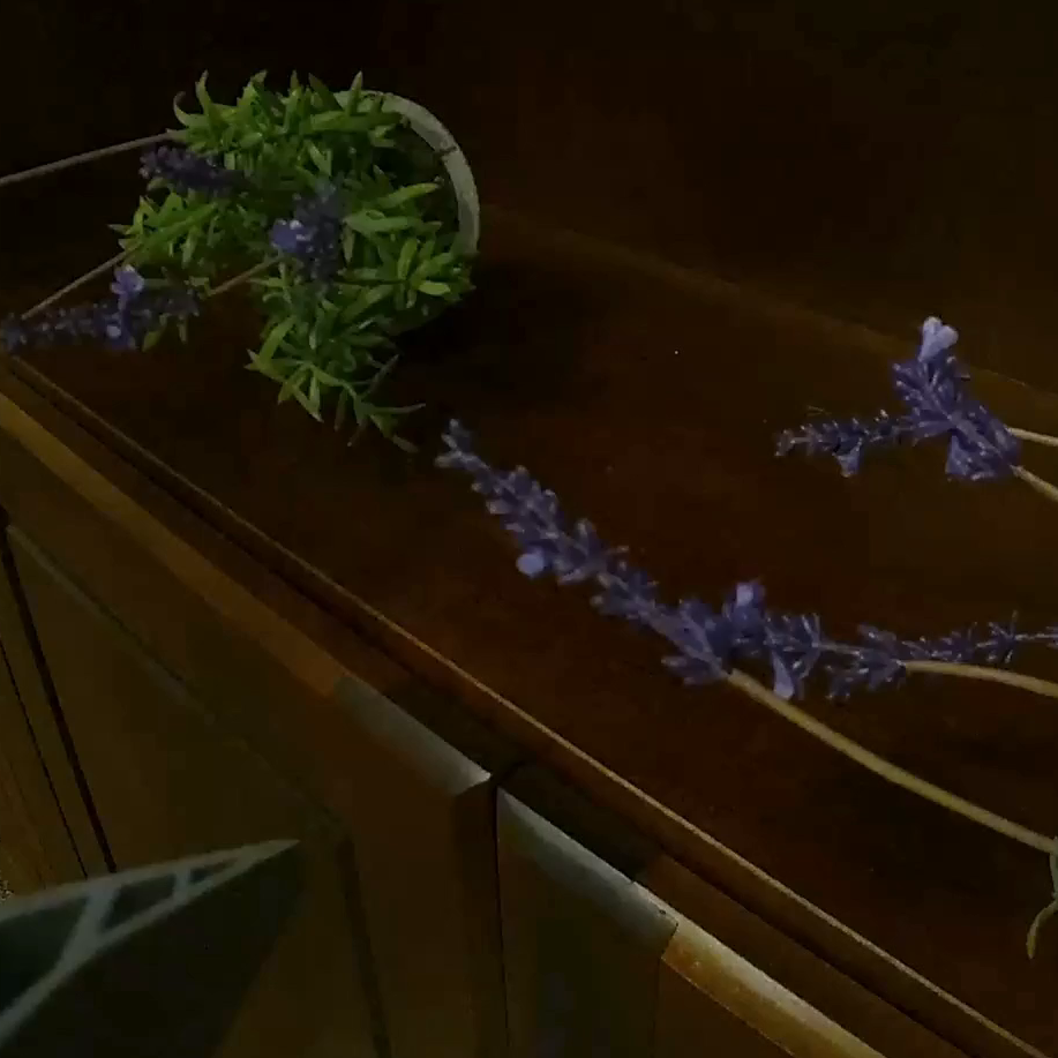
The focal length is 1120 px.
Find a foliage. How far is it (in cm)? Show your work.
Position in the image: (380, 260)
Endpoints: (173, 111), (420, 322)
Apparent size = √((420 − 173)² + (322 − 111)²) = 325 px
Real size ≈ 10.8 cm
Distance = focal length × real size ÷ apparent size = 1120 × 10.8 ÷ 325 = 37.2 cm
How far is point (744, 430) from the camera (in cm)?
41.6
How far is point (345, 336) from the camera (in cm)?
36.5
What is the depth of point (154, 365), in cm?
44.1
